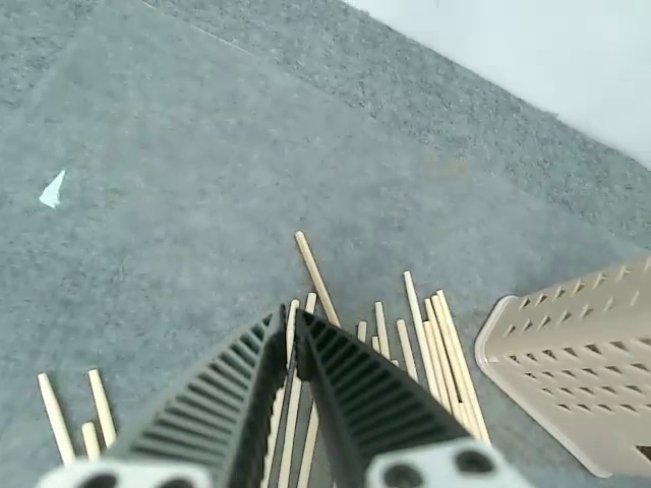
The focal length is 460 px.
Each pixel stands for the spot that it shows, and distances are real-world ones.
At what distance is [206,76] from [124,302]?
17.8 cm

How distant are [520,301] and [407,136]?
16.2cm

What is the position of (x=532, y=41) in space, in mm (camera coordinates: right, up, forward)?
(191, 186, 421)

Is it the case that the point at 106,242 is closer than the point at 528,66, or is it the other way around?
the point at 106,242

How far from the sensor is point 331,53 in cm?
39.5

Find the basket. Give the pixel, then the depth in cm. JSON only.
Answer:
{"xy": [590, 357], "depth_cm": 26.2}

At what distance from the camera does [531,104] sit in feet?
1.529

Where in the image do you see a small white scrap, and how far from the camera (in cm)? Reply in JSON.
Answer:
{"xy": [53, 190], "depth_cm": 27.9}

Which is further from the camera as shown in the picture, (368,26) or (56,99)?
(368,26)

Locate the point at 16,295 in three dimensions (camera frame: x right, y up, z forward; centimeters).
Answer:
(-16.9, -2.8, 25.4)

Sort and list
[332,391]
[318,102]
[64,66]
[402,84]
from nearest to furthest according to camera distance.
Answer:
[332,391]
[64,66]
[318,102]
[402,84]

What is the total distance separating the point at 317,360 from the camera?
0.109m

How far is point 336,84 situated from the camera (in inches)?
15.15

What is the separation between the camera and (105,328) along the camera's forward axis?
0.863 ft

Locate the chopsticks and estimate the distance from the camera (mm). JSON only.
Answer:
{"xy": [438, 336], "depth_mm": 335}

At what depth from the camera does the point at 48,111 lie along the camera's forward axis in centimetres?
29.4

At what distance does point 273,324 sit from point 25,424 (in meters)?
0.194

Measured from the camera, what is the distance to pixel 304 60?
38.2 cm

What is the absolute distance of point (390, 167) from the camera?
0.375 m

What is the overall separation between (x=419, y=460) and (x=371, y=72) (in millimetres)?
380
